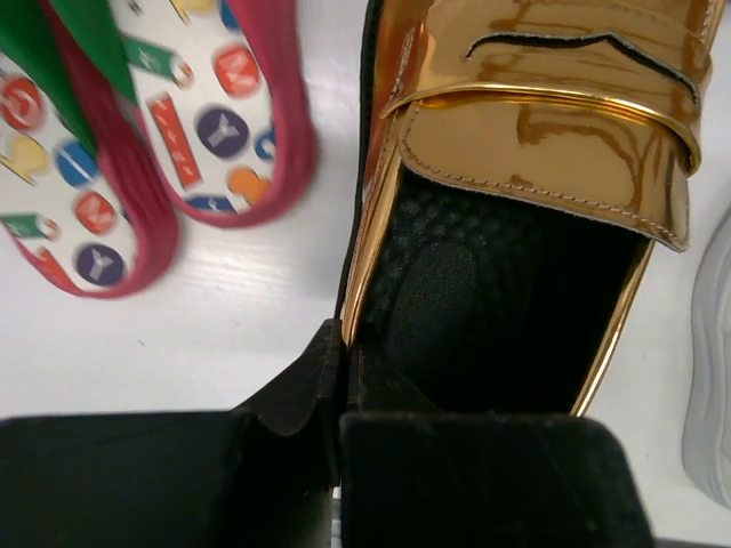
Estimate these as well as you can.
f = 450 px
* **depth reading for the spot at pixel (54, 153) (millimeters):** 223
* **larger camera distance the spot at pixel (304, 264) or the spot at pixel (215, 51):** spot at pixel (304, 264)
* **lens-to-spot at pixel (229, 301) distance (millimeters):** 287
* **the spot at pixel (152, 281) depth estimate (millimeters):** 262
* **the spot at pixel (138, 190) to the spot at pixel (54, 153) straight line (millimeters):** 41
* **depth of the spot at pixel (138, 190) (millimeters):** 241
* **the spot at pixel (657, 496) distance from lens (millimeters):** 338
